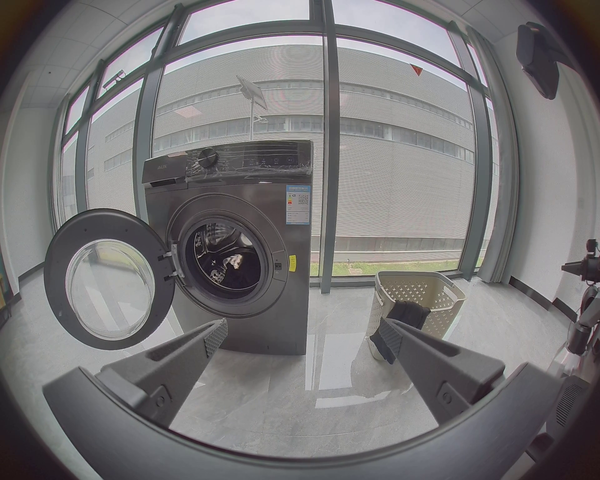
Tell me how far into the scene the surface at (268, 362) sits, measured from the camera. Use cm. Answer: 60.5cm
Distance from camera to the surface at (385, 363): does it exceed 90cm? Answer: no
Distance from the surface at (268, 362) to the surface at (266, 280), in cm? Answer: 42.0cm
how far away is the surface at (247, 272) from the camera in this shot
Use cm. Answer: 67.1cm
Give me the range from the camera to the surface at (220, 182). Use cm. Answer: 42.3cm
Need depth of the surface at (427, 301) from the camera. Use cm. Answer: 68.7cm
